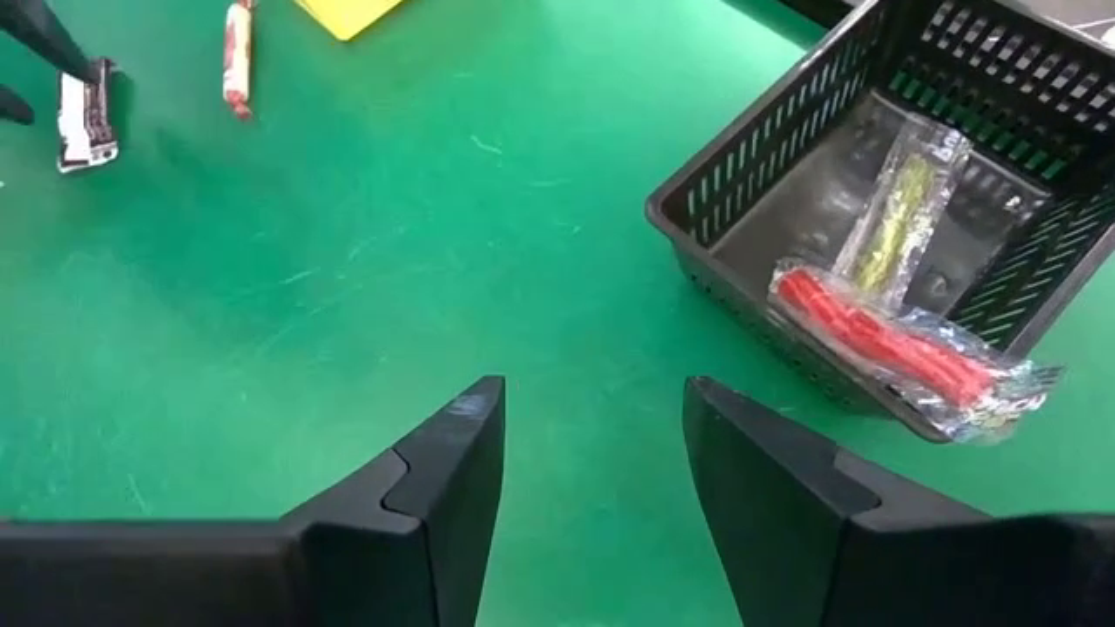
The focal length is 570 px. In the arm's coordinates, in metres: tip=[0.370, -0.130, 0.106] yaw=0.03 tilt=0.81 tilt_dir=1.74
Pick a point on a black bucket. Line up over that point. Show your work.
Black bucket: at (790, 190)
Spot straight below the gripper: (629, 487)
Gap right in the image ~ 0.075 m
Gap up in the image ~ 0.119 m
Image right, in the arm's axes = (cos(yaw), sin(yaw)) = (cos(0.03), sin(0.03)) = (1.000, 0.030)
Image up, in the arm's axes = (-sin(yaw), cos(yaw)) = (-0.030, 1.000)
Move = gap right * image right + gap up * image up = 0.075 * (1.000, 0.030) + 0.119 * (-0.030, 1.000) = (0.071, 0.121) m
Target = tip + move = (0.370, -0.130) + (0.071, 0.121) = (0.441, -0.009) m
Length of the move = sqrt(0.071**2 + 0.121**2) = 0.140 m
Lined up before moving (within 0.02 m)? 0.140 >= 0.02, so no
